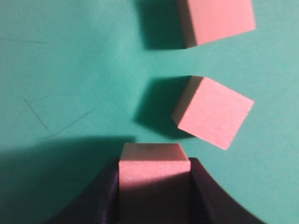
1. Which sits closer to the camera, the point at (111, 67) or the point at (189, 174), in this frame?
That's the point at (189, 174).
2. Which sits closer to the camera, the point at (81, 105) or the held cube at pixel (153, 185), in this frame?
That's the held cube at pixel (153, 185).
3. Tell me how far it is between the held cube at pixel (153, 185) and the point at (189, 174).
About 1.6 centimetres apart.
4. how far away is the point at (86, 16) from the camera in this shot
Estimated at 14.2 centimetres.
